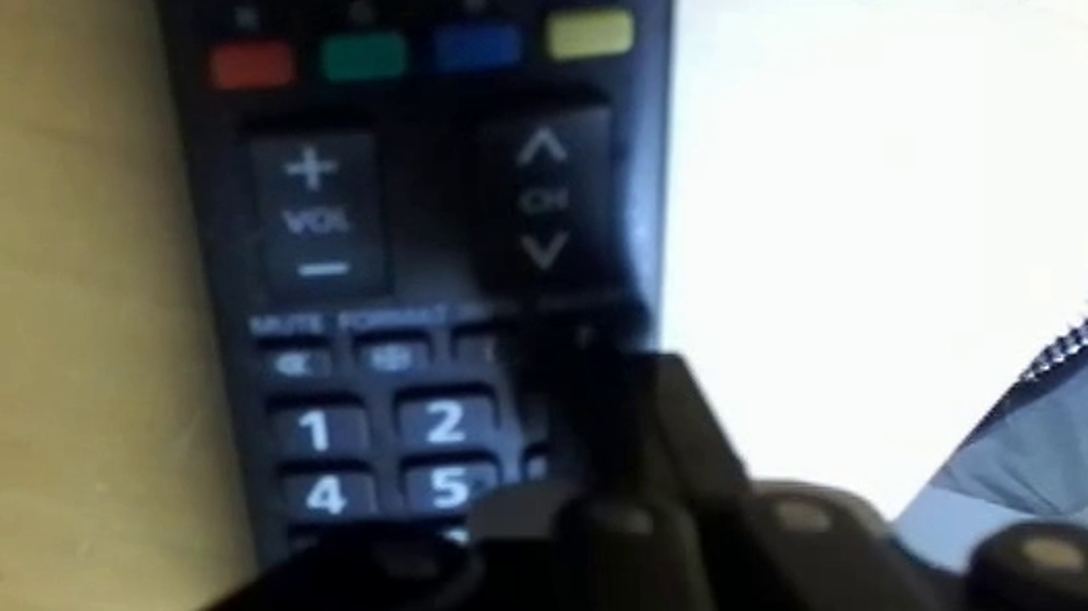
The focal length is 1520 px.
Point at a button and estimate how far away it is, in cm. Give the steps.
Location: (316, 166)
Opposite edges: (261, 222), (380, 210)
Size in pixels = sqrt((380 - 261)^2 + (222 - 210)^2) = 120 px
True size ≈ 1.3 cm
Distance = focal length * true size / size in pixels = 1520 * 1.3 / 120 = 16.5 cm
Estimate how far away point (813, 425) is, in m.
0.201
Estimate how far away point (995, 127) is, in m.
0.174
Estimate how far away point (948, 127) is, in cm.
17.4
